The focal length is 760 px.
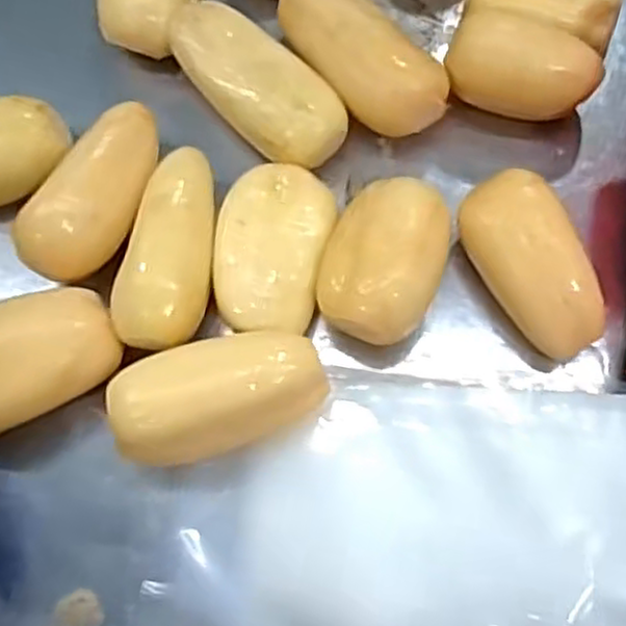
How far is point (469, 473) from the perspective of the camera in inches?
21.28

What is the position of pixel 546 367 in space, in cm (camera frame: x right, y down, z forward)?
(18.5, 4.3, 58.6)

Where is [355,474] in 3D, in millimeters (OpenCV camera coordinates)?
(32, 117, 552)

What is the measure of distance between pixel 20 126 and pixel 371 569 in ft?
1.392

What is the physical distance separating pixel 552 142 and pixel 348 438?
0.299 meters

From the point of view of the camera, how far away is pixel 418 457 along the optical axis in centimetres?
54.9

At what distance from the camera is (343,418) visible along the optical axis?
1.855 ft

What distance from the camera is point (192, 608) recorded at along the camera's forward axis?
21.21 inches

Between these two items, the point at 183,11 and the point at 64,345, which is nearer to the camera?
the point at 64,345

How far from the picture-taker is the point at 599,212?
614 millimetres

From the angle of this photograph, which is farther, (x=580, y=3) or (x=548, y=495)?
(x=580, y=3)

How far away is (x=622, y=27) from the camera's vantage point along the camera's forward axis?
652mm

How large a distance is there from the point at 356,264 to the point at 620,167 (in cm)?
25.7

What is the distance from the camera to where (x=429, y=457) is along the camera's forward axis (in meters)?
0.547

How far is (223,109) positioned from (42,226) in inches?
6.40

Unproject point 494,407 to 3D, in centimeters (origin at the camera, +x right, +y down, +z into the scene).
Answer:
(13.4, 6.8, 54.7)

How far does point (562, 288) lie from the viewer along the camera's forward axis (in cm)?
53.3

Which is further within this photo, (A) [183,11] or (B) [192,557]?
(A) [183,11]

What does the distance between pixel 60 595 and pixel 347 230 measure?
0.327 meters

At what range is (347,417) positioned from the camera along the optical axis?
567 millimetres

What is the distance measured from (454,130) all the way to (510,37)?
0.292 feet
